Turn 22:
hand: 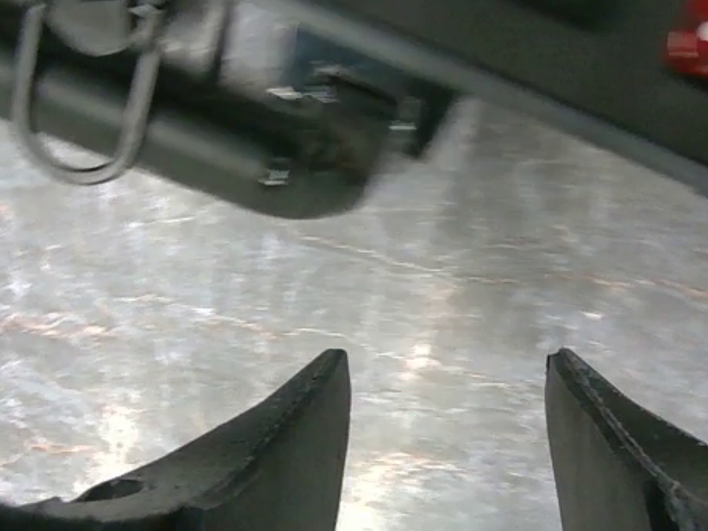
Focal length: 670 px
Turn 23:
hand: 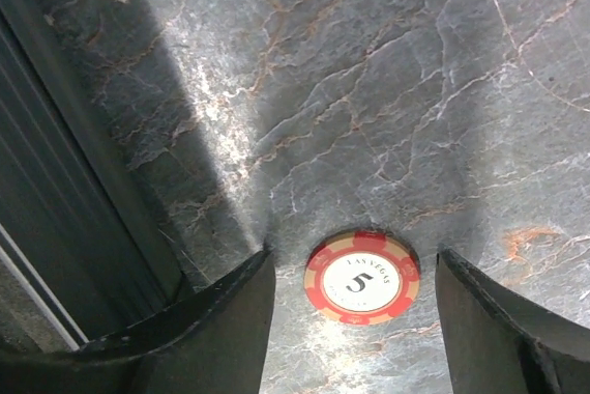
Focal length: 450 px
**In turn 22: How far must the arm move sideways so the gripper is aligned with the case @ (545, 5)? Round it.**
Right: 2cm.

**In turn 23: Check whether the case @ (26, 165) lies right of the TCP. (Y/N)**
N.

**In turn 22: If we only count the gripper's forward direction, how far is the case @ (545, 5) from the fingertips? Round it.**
Roughly 4cm.

